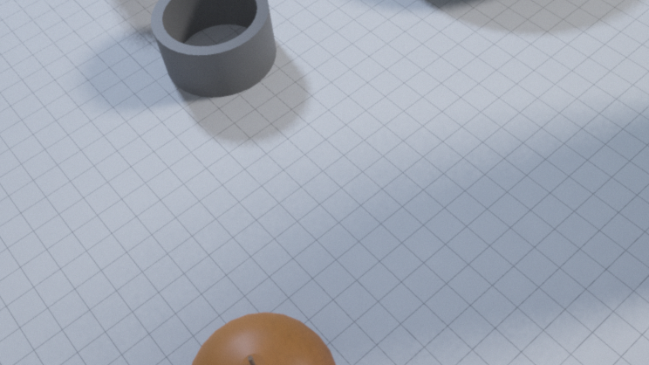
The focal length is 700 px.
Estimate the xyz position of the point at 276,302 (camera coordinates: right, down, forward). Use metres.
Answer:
(-0.031, 0.079, 0.457)

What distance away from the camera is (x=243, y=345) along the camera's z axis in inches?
14.23

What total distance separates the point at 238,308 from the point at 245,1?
10.38 inches

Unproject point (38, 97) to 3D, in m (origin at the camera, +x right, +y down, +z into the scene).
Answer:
(-0.238, -0.071, 0.578)

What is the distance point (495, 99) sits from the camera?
1.780ft

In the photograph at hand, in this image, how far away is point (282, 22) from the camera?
1.997 ft

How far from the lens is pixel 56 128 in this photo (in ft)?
1.826

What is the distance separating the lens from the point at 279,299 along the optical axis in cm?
45.9

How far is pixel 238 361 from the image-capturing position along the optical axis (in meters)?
0.356

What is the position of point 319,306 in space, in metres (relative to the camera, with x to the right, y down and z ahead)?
(-0.003, 0.081, 0.454)

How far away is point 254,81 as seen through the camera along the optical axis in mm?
565

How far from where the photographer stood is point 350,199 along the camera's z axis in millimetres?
499

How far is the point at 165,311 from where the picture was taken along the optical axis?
0.459m

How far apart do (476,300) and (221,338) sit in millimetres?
171
